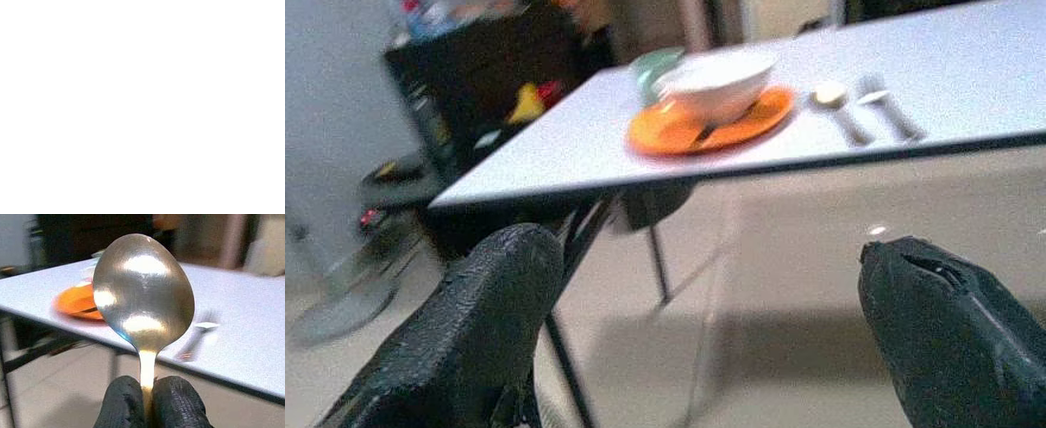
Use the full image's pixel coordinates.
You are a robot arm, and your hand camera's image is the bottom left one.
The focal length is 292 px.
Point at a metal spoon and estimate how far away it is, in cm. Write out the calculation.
Pixel: (141, 295)
Edges: (120, 336), (194, 303)
Span in the image = sqrt((194 - 120)**2 + (336 - 303)**2) = 81 px
Physical span ~ 3.5 cm
Distance from the camera = focal length * physical span / span in the image = 292 * 3.5 / 81 = 12.6 cm
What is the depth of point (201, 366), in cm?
40.5
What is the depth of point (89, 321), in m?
0.522
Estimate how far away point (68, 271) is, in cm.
83.2
